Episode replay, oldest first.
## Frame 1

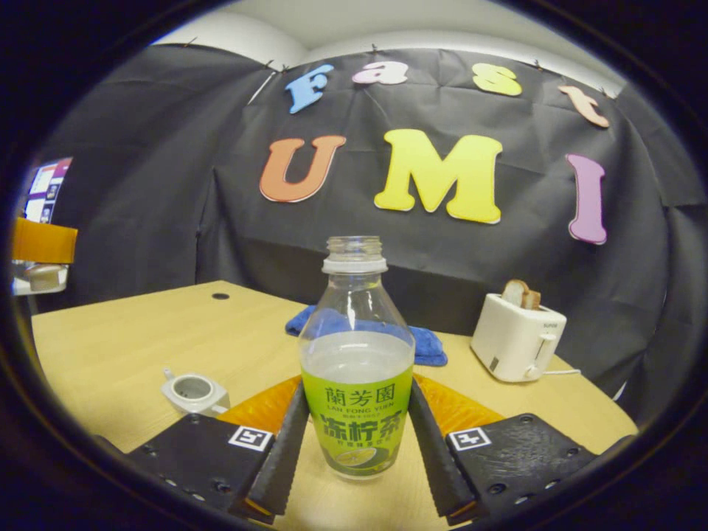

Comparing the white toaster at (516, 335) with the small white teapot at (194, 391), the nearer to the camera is the small white teapot.
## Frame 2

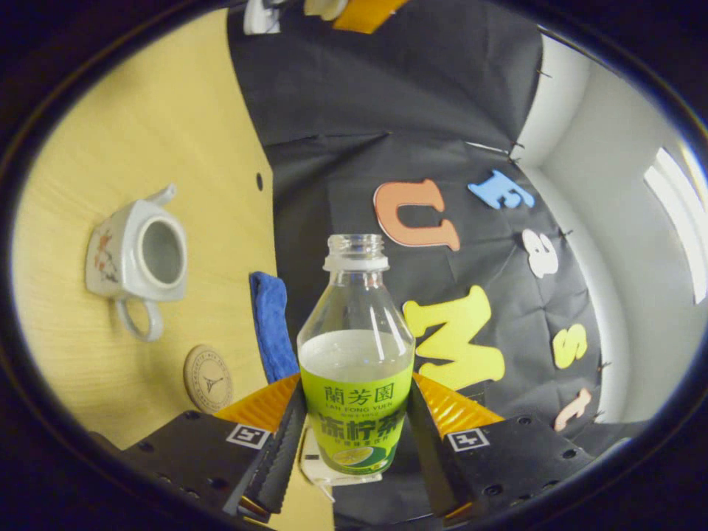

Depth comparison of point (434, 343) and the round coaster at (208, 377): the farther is point (434, 343).
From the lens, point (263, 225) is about 65.5 centimetres away.
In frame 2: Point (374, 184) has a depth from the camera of 88.3 centimetres.
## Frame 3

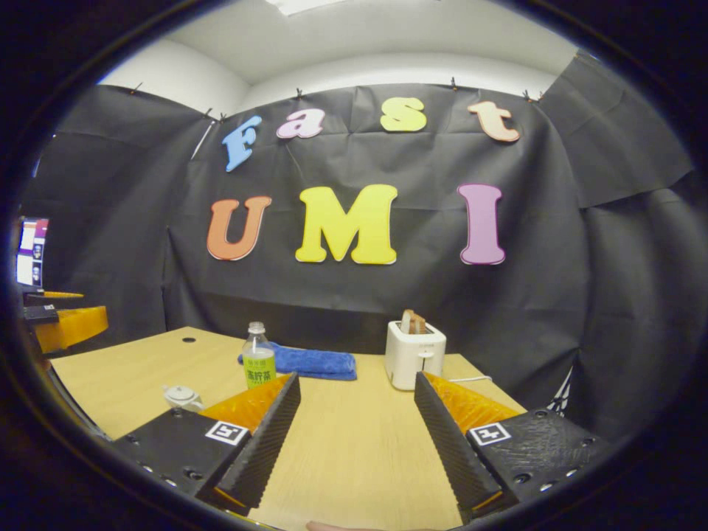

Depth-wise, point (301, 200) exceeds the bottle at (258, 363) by 52.4 centimetres.
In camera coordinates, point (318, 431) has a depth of 33.6 centimetres.
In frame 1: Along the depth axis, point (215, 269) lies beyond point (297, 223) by 15.8 centimetres.
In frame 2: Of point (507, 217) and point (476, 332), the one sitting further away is point (507, 217).
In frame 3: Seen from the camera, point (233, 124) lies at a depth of 110.7 centimetres.
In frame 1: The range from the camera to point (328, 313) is 11.8 centimetres.
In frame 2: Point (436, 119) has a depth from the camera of 92.5 centimetres.
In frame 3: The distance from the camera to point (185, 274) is 98.5 centimetres.
